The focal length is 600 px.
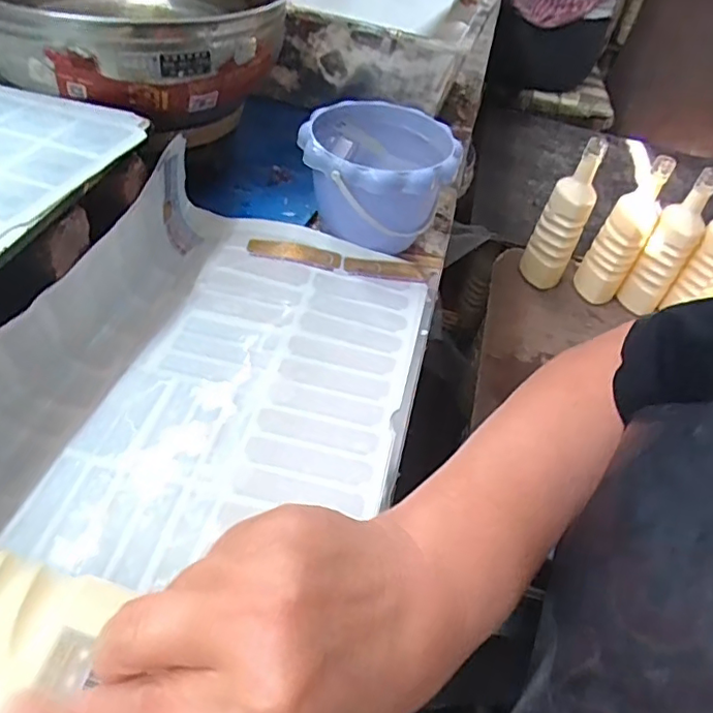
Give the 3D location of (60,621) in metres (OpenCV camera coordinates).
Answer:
(-0.113, 0.101, 0.227)

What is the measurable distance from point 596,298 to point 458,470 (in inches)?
36.92

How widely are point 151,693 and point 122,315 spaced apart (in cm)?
37.8

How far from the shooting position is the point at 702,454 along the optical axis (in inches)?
8.38

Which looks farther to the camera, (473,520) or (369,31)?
(369,31)

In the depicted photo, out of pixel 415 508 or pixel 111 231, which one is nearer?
pixel 415 508

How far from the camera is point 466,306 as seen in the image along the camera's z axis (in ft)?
4.606

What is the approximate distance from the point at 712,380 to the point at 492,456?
100 millimetres

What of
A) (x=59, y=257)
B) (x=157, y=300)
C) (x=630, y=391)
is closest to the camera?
(x=630, y=391)

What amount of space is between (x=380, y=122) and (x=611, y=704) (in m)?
0.587

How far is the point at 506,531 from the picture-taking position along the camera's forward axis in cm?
25.0

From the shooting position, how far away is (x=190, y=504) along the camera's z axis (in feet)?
1.332

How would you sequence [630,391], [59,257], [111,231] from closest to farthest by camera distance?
[630,391] → [59,257] → [111,231]

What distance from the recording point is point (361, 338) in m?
0.548

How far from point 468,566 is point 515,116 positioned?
73.78 inches

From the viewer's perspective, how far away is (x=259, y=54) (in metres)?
0.561

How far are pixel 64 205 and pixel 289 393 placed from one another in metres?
0.216

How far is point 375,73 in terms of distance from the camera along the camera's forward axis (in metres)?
0.784

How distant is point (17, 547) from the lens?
1.215 feet

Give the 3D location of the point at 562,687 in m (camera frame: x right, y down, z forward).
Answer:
(0.076, 0.121, 0.219)

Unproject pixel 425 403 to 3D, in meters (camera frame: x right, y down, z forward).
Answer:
(0.131, 0.090, 1.142)

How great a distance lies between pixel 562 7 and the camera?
2320 mm

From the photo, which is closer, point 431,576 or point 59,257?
point 431,576
